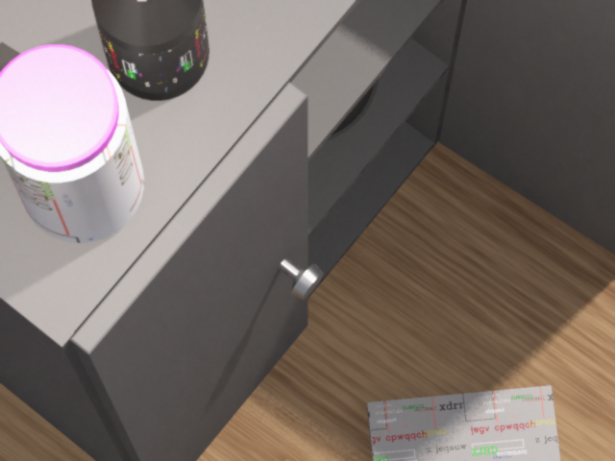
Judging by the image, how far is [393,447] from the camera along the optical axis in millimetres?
1828

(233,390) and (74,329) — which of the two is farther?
(233,390)

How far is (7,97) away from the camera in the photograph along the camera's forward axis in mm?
1108

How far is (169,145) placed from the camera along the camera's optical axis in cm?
125.9

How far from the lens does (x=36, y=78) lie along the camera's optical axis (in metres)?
1.111

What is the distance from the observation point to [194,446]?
69.95 inches

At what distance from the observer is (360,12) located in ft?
4.918

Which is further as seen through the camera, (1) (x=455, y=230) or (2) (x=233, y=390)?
(1) (x=455, y=230)

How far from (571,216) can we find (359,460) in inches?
10.96

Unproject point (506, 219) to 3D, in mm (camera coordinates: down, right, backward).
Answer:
(-10, 175, -1897)

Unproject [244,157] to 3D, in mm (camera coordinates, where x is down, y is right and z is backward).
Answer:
(-43, -37, -1257)

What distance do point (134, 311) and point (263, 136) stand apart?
0.127 m

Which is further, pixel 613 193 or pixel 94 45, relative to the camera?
pixel 613 193

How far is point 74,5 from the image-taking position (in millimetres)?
1282

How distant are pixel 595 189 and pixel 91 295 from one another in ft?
2.115

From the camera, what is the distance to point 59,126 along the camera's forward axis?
1.104m

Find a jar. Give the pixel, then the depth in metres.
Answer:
(69, 143), 1.101 metres

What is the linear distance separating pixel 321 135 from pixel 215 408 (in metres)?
0.348
